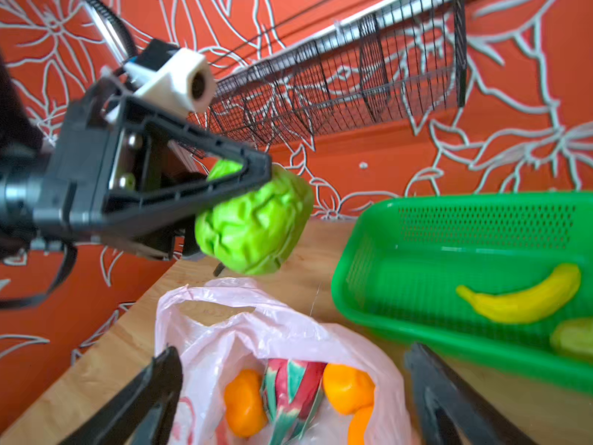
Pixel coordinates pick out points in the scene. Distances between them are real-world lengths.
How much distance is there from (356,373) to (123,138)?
1.083 ft

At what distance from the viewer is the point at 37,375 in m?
0.603

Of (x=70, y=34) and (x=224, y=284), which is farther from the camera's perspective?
(x=70, y=34)

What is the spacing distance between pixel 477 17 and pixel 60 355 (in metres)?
1.079

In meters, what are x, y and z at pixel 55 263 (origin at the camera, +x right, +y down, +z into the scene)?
(-0.601, 0.094, 0.621)

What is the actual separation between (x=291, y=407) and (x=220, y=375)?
0.096m

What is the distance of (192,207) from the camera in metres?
0.122

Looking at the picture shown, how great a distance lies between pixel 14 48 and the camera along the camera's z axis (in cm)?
55.0

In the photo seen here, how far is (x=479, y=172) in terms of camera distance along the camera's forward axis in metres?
0.477

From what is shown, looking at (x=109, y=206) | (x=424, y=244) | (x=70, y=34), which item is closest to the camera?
(x=109, y=206)

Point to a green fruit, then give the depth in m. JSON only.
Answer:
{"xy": [256, 227], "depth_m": 0.126}

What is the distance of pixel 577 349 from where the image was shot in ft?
0.882

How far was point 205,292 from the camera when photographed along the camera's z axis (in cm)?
28.7

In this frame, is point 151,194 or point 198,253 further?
point 198,253

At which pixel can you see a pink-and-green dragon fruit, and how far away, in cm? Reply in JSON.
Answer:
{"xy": [295, 388], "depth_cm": 32.3}

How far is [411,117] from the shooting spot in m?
0.476

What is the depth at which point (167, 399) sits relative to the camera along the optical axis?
0.085 meters

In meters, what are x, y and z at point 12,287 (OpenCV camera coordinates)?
(-0.644, 0.138, 0.564)

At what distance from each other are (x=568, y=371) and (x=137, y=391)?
13.10 inches
